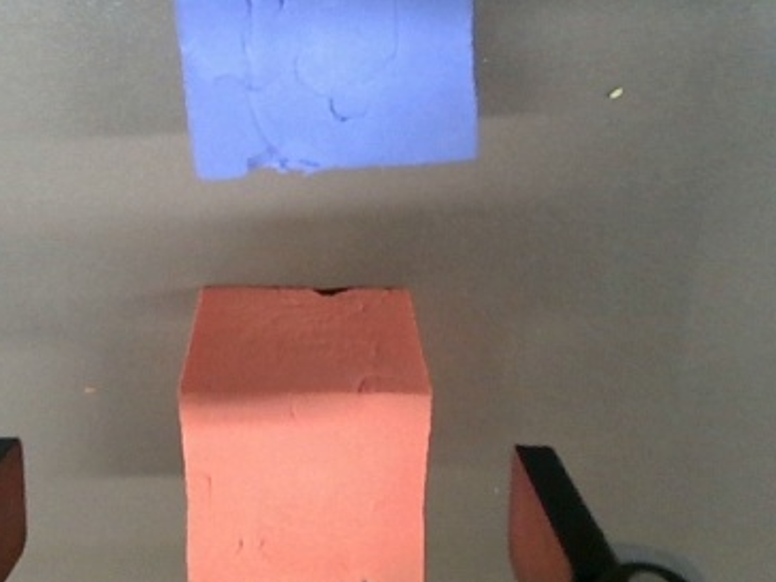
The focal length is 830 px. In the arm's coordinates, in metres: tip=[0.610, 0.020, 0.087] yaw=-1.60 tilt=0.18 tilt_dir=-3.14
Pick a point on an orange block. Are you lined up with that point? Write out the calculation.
Orange block: pixel (303, 448)
Spot straight below the gripper: (275, 401)
Error right in the image ≈ 0.006 m
Error up in the image ≈ -0.013 m
Image right, in the arm's axes = (cos(yaw), sin(yaw)) = (cos(-1.60), sin(-1.60)) = (-0.029, -1.000)
Image up, in the arm's axes = (-sin(yaw), cos(yaw)) = (1.000, -0.029)
Move = error right × image right + error up × image up = 0.006 × (-0.029, -1.000) + (-0.013) × (1.000, -0.029) = (-0.013, -0.006) m
New position = tip + move = (0.610, 0.020) + (-0.013, -0.006) = (0.597, 0.014) m
Length of the move = √((-0.013)² + (-0.006)²) = 0.014 m
Lined up (within 0.02 m)? 0.014 < 0.02, so yes
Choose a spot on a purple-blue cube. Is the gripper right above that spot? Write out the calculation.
Purple-blue cube: pixel (325, 26)
Spot straight below the gripper: (275, 401)
Error right in the image ≈ 0.013 m
Error up in the image ≈ 0.088 m
Image right, in the arm's axes = (cos(yaw), sin(yaw)) = (cos(-1.60), sin(-1.60)) = (-0.029, -1.000)
Image up, in the arm's axes = (-sin(yaw), cos(yaw)) = (1.000, -0.029)
Move = error right × image right + error up × image up = 0.013 × (-0.029, -1.000) + 0.088 × (1.000, -0.029) = (0.088, -0.016) m
New position = tip + move = (0.610, 0.020) + (0.088, -0.016) = (0.698, 0.004) m
Length of the move = √(0.088² + (-0.016)²) = 0.089 m
Lined up (within 0.02 m)? 0.089 ≥ 0.02, so no
